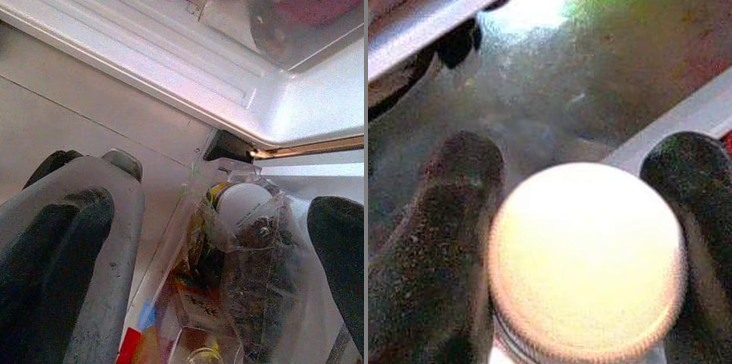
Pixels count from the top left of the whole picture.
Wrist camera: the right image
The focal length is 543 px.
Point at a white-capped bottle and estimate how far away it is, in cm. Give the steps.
Position in the image: (586, 265)
Endpoints: (496, 310), (679, 310)
Apparent size = 679 - 496 = 183 px
True size ≈ 2.5 cm
Distance from the camera = focal length × true size / apparent size = 543 × 2.5 / 183 = 7.4 cm
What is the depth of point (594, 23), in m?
0.389
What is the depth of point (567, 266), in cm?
7.4
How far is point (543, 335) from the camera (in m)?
0.070
